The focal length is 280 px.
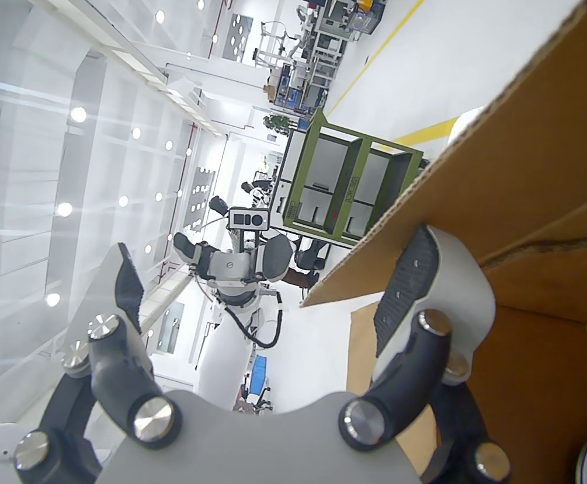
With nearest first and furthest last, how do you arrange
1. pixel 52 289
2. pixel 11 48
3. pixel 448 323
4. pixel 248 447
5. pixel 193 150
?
pixel 248 447, pixel 448 323, pixel 11 48, pixel 52 289, pixel 193 150

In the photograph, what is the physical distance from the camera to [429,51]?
2080mm

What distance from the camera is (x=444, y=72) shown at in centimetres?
181.1

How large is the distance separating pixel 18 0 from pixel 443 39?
4713 millimetres

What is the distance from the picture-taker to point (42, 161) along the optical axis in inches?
149.46

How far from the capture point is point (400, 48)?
8.717 feet

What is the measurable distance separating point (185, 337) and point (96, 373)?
6.643 metres

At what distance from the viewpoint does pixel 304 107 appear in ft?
18.409

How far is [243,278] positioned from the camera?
0.363 m

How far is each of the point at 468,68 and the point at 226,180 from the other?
19.269 feet

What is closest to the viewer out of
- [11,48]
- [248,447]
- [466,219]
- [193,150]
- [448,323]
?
[248,447]

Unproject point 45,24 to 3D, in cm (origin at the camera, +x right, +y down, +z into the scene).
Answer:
(-326.9, -286.6, 305.9)

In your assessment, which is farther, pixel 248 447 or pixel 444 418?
pixel 444 418

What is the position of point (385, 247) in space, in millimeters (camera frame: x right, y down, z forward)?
(41, 3, 129)

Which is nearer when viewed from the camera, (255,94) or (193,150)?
(255,94)

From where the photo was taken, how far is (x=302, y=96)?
549.0 centimetres

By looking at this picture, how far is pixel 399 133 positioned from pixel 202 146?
5.832m

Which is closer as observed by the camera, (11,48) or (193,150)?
(11,48)

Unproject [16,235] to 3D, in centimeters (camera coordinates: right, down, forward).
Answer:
(-424.1, -8.3, 379.2)

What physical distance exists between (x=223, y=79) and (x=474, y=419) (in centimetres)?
683.1

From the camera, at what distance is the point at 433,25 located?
6.948ft

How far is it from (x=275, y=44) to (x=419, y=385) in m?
6.884

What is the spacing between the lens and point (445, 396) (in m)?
0.081
